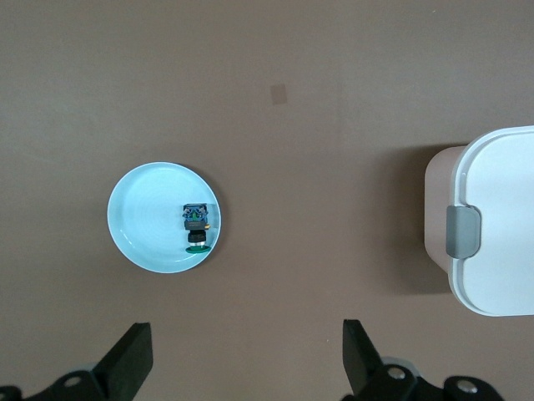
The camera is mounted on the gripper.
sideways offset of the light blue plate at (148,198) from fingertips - Left: 0.189 metres
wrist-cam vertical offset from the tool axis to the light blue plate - Up: 0.039 metres
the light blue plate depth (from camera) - 0.530 metres
